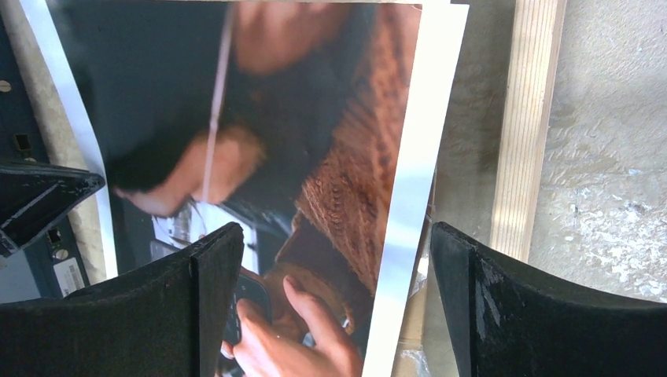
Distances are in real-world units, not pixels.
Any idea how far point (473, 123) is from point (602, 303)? Estimated: 126 mm.
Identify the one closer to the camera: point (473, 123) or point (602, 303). Point (602, 303) is nearer the lens.
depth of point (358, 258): I'd say 205 mm.
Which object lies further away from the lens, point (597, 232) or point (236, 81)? The farther one is point (236, 81).
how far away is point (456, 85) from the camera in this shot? Somewhere near 170 mm.
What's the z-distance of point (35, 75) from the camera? Roughly 304 mm from the viewpoint.
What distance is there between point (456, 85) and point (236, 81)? It's about 130 mm.
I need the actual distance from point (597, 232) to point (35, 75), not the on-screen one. I get 441 mm.
